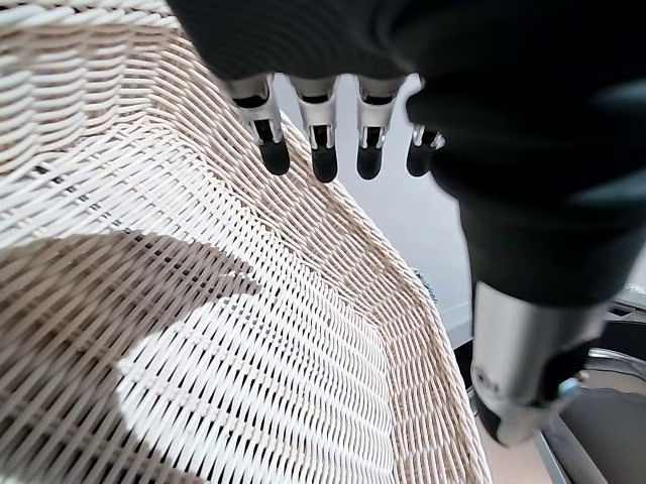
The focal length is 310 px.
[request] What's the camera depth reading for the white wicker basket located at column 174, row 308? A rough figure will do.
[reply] It's roughly 16 cm from the lens.
